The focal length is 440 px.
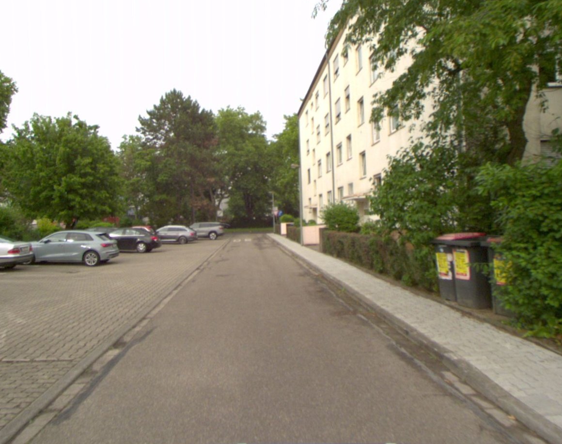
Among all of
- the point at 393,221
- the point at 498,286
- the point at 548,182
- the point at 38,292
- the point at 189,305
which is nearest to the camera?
the point at 548,182

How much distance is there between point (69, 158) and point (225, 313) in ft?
89.9

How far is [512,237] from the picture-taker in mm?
5310

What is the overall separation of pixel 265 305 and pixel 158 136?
1638 inches

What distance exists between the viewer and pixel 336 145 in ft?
96.9

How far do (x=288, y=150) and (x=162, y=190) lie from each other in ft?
67.9

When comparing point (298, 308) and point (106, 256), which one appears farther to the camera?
point (106, 256)

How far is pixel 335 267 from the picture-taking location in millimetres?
14084

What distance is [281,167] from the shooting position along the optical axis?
64758mm

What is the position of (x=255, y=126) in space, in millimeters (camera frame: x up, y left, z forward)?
(15168, 4517, 70355)

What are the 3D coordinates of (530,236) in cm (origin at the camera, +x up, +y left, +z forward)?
(-15, -258, 489)

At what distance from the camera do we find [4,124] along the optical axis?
52.8 m

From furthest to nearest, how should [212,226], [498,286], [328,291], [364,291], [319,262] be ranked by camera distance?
[212,226], [319,262], [328,291], [364,291], [498,286]

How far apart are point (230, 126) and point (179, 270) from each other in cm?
5731

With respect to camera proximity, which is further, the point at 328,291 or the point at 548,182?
the point at 328,291

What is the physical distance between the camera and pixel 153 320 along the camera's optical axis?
25.2 feet

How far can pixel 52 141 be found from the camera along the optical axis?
3071 cm

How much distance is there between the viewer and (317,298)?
30.9 ft

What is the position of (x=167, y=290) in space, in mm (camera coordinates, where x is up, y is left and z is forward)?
(-1713, 2885, 10746)

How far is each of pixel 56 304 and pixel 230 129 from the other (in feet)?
196

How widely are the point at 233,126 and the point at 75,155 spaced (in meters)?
36.1

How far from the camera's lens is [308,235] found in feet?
82.3

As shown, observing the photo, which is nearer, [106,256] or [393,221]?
[393,221]
